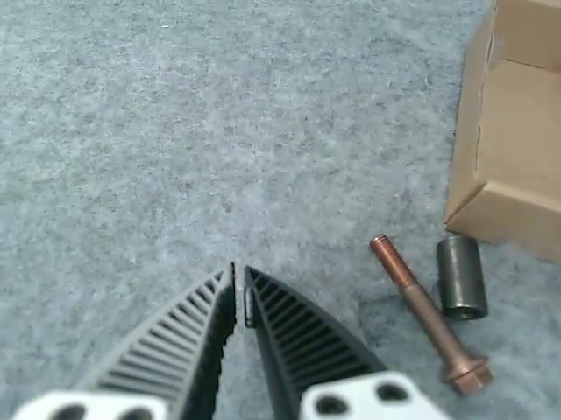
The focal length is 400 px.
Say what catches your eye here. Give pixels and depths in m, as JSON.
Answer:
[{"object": "loose bolt", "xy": [421, 310], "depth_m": 0.170}]

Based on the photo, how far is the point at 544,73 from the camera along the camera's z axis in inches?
10.02

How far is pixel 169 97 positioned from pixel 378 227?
0.457 ft

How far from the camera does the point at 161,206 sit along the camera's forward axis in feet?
0.662

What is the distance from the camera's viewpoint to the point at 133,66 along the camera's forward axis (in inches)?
9.48

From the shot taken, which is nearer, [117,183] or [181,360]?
[181,360]

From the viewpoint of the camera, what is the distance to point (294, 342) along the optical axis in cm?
9.3

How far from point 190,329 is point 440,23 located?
27.4 cm

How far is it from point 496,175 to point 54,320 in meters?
0.233

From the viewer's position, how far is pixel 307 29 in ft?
0.865

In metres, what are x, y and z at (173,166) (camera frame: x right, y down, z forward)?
(-0.054, -0.023, 0.212)

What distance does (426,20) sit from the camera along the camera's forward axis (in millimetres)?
275

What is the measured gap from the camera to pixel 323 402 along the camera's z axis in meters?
0.073

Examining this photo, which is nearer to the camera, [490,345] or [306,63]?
[490,345]

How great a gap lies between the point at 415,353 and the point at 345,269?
48 mm

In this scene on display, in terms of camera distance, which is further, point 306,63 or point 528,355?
point 306,63

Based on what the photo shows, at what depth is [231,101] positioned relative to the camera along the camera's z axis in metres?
0.233

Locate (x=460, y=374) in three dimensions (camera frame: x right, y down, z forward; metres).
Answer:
(0.074, 0.066, 0.158)
